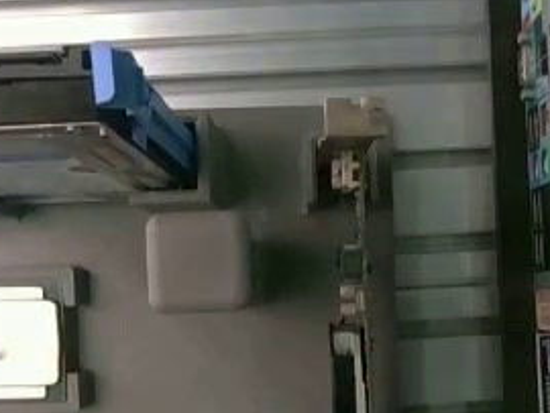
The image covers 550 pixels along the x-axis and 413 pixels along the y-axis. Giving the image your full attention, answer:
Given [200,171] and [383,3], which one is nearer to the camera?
[200,171]

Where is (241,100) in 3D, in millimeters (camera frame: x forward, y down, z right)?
(389, -49, -15)

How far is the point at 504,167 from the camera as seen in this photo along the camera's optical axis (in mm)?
358

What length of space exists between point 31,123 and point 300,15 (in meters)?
0.19

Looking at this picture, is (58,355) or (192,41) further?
(192,41)

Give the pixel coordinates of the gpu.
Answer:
[345, 405]

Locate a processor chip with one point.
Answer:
(11,336)

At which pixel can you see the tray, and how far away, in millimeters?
[147, 405], 370 millimeters

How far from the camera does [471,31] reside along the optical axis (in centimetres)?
38.4

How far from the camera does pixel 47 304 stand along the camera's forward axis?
0.36m

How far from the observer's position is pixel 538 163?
0.34 metres

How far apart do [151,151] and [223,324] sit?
11.7 centimetres

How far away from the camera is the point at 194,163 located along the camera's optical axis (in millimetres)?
342

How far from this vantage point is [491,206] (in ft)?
1.23

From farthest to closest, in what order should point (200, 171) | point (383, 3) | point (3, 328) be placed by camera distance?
point (383, 3)
point (3, 328)
point (200, 171)

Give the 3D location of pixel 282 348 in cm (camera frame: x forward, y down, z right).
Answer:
(36.9, 6.6, 0.3)

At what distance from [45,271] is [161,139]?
0.11m

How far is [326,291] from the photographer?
0.37 metres

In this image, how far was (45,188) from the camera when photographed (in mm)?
332

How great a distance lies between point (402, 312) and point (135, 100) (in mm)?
188
